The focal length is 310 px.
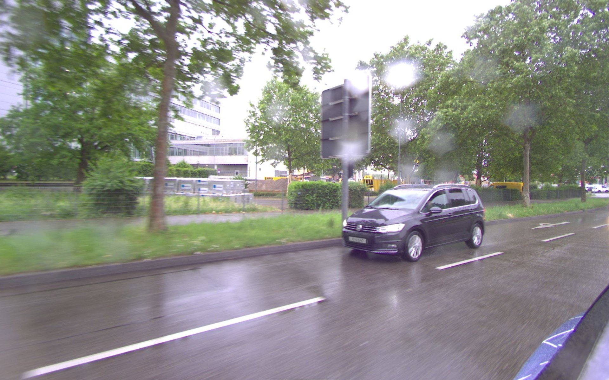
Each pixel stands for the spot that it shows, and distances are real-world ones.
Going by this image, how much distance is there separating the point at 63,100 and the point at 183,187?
953cm

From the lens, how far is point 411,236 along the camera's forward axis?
6549 mm

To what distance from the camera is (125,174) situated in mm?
14259

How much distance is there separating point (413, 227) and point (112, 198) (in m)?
13.0

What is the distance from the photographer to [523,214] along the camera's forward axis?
16555 mm

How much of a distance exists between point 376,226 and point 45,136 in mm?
18674

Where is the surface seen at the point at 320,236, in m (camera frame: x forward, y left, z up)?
(8.59, -0.54, -1.31)

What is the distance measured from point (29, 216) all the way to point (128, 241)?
8.51m

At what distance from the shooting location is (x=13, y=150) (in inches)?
776

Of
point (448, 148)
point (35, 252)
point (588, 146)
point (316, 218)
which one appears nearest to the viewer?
point (35, 252)

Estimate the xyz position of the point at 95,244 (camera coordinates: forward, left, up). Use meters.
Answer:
(6.72, 4.38, -1.19)

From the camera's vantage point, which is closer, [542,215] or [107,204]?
[107,204]

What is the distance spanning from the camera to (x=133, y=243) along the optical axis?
697 cm

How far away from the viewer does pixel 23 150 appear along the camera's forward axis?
17334 mm

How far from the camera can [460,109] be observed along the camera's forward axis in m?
21.1

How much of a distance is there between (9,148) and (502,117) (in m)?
32.1

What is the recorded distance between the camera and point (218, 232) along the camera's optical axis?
8385mm

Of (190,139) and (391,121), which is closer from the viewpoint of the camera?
(391,121)

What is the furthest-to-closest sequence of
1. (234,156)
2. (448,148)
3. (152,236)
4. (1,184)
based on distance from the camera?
1. (234,156)
2. (448,148)
3. (1,184)
4. (152,236)

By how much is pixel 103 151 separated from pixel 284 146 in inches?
763

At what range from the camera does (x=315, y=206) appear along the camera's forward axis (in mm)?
20223

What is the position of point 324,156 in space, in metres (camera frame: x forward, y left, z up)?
(12.68, -0.95, 1.16)
